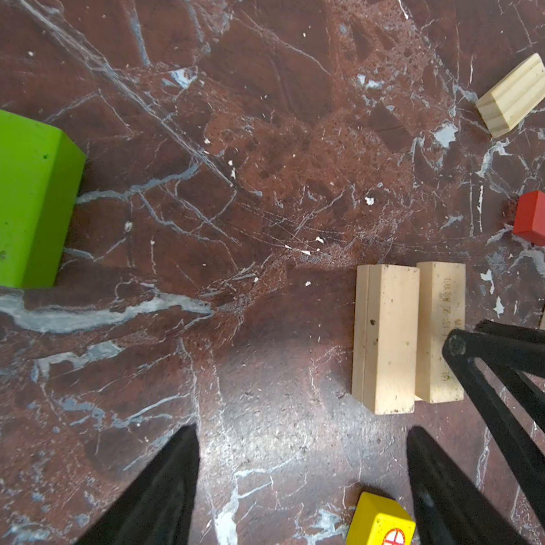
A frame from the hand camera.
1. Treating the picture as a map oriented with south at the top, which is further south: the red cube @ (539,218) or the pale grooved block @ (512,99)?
the pale grooved block
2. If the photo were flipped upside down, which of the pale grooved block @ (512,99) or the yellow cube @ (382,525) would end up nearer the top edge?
the yellow cube
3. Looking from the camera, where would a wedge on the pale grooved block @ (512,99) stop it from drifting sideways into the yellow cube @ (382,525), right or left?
left
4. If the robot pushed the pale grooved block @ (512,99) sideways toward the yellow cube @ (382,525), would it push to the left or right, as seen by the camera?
left
